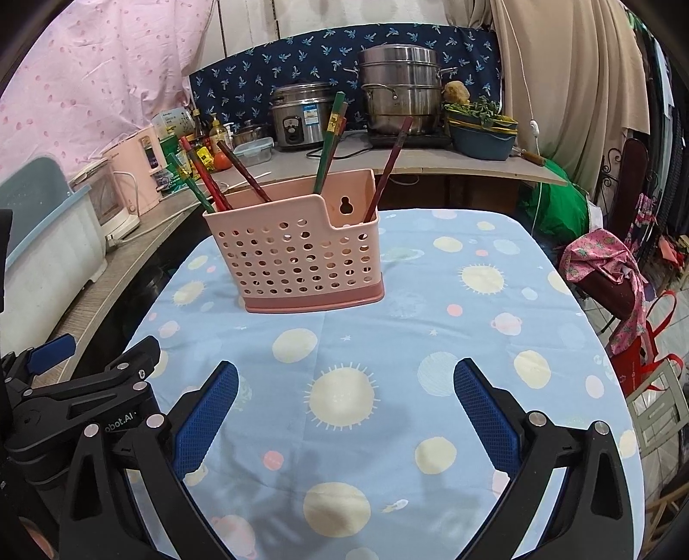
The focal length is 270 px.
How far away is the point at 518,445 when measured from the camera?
5.3 cm

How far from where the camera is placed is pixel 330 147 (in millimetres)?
216

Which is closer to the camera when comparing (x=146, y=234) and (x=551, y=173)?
(x=146, y=234)

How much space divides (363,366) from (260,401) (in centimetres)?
11.0

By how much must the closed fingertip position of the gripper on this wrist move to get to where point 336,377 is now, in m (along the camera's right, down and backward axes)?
(-0.010, 0.050, -0.124)

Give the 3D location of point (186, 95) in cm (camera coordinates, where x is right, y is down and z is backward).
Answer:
(-78.5, -95.0, -86.8)

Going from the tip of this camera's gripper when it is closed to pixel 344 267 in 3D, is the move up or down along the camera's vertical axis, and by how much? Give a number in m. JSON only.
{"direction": "up", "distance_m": 0.060}

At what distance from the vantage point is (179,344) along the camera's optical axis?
30.8cm

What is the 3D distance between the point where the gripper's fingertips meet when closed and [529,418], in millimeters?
88

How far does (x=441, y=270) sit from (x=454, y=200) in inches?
22.11

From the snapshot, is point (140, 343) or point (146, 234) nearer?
point (140, 343)

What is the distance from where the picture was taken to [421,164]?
0.634 meters

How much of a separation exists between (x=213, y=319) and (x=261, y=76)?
1.146 meters

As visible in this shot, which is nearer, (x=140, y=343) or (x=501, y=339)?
(x=140, y=343)

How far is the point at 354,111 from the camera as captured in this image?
1021mm

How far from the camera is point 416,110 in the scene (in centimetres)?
68.5

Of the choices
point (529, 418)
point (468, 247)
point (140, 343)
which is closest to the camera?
point (529, 418)

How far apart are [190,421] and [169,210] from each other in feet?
2.237

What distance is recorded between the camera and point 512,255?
1.174 ft

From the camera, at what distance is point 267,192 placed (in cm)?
29.0

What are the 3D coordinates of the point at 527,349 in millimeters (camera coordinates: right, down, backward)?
(197, 65, -237)

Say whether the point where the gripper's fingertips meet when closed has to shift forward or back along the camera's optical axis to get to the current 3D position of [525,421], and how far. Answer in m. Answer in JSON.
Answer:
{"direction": "back", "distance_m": 0.071}

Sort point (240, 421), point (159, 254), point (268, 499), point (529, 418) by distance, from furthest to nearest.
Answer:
point (159, 254) > point (240, 421) > point (268, 499) > point (529, 418)

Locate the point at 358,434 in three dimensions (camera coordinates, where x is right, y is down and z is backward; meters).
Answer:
(0.010, 0.126, -0.208)

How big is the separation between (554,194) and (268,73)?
125.7 cm

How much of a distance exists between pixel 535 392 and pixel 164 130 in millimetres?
1382

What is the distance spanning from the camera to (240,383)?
25.9 cm
